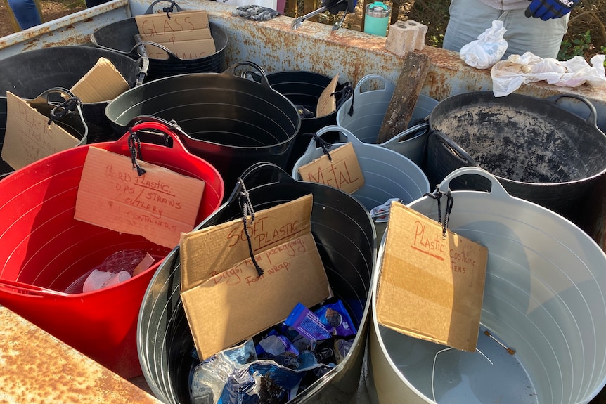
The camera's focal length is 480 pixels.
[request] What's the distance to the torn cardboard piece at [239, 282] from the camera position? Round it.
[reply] Somewhere near 96 cm.
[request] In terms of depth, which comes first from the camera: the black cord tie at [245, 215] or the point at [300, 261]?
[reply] The black cord tie at [245, 215], it seems.
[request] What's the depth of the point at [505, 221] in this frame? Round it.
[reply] That's 97 cm.
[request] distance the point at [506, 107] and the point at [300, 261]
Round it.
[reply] My estimate is 72 cm.
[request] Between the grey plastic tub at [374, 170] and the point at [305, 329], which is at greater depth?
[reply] It's the grey plastic tub at [374, 170].
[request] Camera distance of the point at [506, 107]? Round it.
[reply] Approximately 129 cm.
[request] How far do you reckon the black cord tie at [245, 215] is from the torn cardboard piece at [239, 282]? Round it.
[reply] My estimate is 17 cm.
